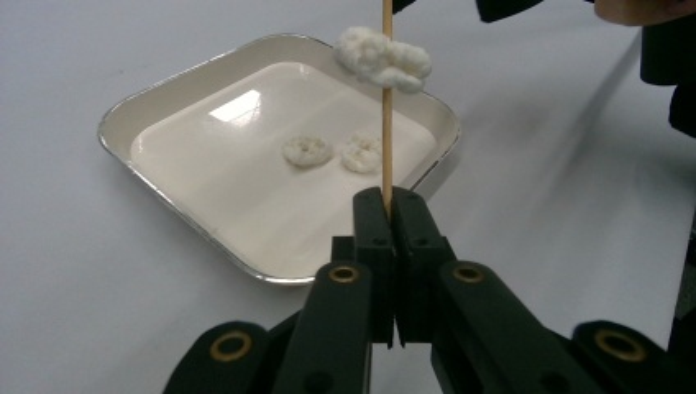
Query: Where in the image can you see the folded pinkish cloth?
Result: I can't see the folded pinkish cloth here.
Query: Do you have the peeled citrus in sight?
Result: nope
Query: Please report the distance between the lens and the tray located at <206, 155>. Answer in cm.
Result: around 19 centimetres
